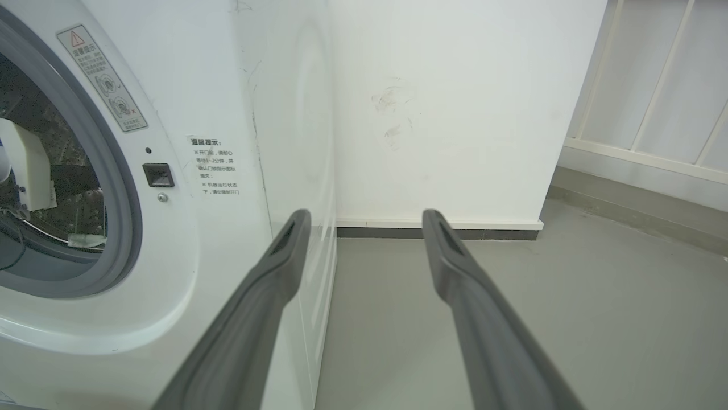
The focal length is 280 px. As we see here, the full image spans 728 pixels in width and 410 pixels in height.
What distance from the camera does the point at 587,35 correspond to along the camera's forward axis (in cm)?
69.5

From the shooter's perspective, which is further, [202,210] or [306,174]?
[306,174]

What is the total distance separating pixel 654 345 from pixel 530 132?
606 mm

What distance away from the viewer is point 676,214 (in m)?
1.002

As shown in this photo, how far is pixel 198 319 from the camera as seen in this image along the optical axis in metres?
0.307

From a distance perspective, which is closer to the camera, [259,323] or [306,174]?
[259,323]

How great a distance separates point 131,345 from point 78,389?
0.642ft

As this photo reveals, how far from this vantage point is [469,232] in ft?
3.178

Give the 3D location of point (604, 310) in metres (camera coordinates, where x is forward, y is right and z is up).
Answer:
(0.709, 0.636, -0.282)

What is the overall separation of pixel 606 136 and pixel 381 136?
1.066 metres

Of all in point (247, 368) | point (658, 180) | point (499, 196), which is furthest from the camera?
point (658, 180)

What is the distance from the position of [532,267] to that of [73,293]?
3.402 feet

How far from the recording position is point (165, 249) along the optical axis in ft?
0.945

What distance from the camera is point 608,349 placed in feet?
1.996

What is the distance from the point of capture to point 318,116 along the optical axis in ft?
1.627

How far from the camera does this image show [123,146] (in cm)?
23.4

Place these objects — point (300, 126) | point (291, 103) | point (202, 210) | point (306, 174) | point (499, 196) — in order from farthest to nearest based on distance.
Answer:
1. point (499, 196)
2. point (306, 174)
3. point (300, 126)
4. point (291, 103)
5. point (202, 210)

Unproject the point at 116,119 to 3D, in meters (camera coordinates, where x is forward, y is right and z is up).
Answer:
(0.224, -0.203, 0.068)

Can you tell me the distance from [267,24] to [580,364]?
0.820m

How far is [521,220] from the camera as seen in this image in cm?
94.8

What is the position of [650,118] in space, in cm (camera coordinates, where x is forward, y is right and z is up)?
(107.4, 116.3, 34.1)

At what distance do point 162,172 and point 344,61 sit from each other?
2.093 ft

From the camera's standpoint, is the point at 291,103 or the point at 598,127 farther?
the point at 598,127
